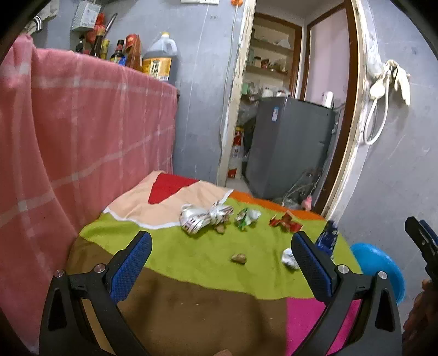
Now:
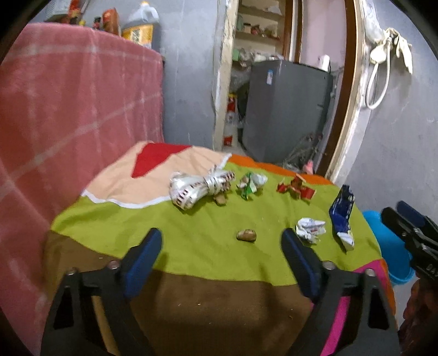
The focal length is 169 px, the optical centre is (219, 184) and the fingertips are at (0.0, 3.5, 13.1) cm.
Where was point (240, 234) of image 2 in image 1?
[233, 257]
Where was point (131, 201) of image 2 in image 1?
[148, 223]
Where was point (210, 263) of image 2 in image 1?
[207, 276]
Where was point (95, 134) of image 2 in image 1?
[119, 162]
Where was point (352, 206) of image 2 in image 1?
[336, 239]
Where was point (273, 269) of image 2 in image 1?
[258, 286]
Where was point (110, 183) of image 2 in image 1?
[129, 206]
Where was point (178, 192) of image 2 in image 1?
[186, 220]
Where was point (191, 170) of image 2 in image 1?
[197, 203]
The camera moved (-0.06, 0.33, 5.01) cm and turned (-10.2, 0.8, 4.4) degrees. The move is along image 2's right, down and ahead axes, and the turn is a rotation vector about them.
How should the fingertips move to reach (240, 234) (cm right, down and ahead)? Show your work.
In image 1: (233, 257)
Lens distortion: too large to triangulate
Depth ≈ 17.9 cm
Right of the camera ≈ 2.2 cm
Down from the camera ≈ 5.5 cm
Offset = (right, down, depth) - fingertips = (2.2, 5.5, 17.9) - (0.0, 3.5, 13.1) = (2.2, 2.0, 4.8) cm
If I closed now, would that point be between the fingertips? no
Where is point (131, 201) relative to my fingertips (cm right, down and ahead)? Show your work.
In image 1: (148, 223)
Lens distortion: too large to triangulate
Depth ≈ 16.9 cm
Right of the camera ≈ -9.8 cm
Down from the camera ≈ 1.9 cm
Offset = (right, down, depth) - fingertips = (-9.8, 1.9, 16.9) - (0.0, 3.5, 13.1) = (-9.8, -1.6, 3.8) cm
If I closed now, would that point be between the fingertips? no
